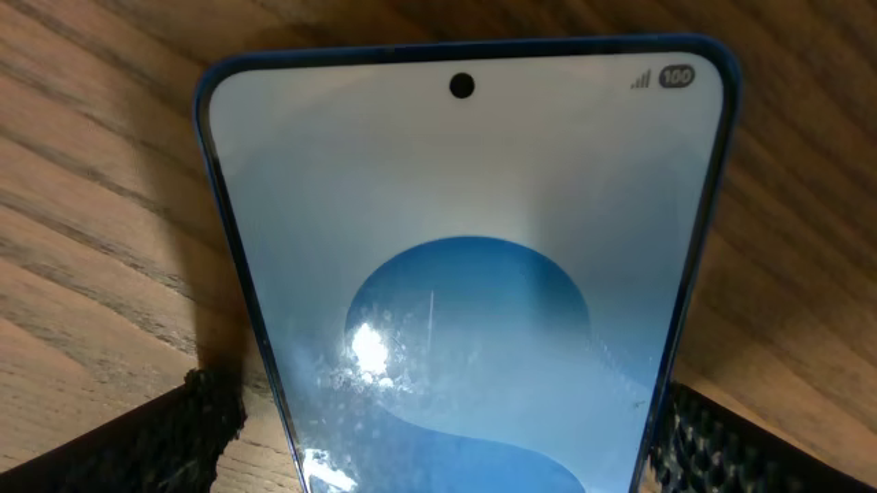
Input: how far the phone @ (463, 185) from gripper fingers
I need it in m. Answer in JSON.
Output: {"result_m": 0.050}
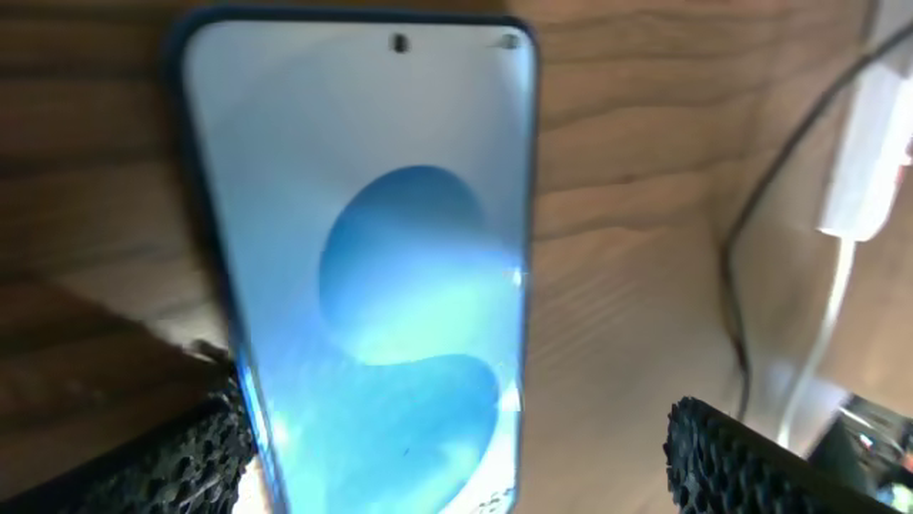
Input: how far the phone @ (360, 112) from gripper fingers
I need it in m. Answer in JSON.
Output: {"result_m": 0.065}
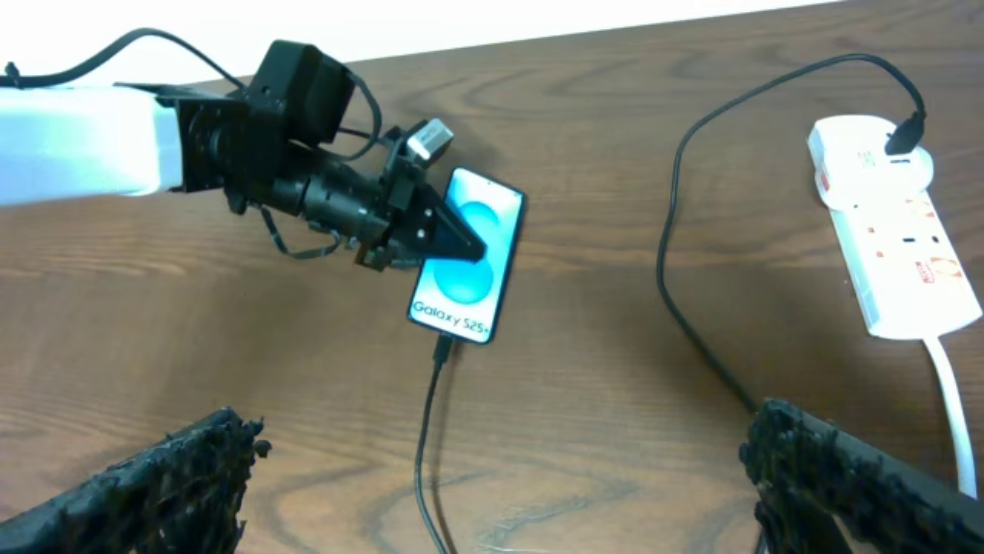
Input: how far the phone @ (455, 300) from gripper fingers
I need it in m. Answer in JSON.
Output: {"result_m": 0.331}
